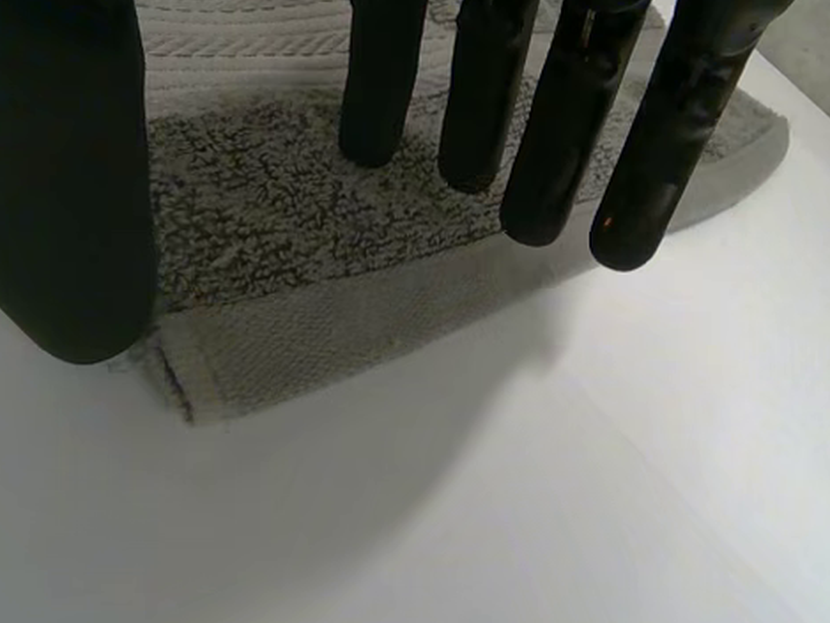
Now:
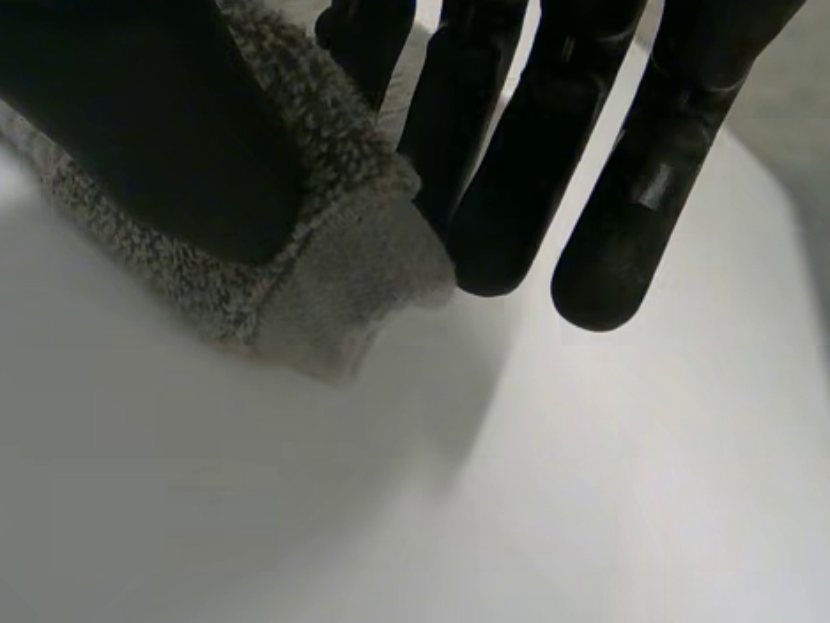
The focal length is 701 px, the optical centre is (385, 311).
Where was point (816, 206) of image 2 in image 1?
out of view
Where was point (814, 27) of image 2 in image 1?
out of view
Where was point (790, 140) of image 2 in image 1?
out of view
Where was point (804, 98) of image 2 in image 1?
out of view
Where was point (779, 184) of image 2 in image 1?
out of view
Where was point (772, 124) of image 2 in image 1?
out of view
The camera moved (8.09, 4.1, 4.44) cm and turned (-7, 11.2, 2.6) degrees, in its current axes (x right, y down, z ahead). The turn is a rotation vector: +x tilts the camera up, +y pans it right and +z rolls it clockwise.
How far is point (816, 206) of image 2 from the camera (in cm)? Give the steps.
Same point in image 1: out of view, so can't triangulate
Estimated depth ≈ 59.3 cm
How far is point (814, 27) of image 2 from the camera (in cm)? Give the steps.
Same point in image 1: out of view, so can't triangulate
Estimated depth ≈ 53.2 cm
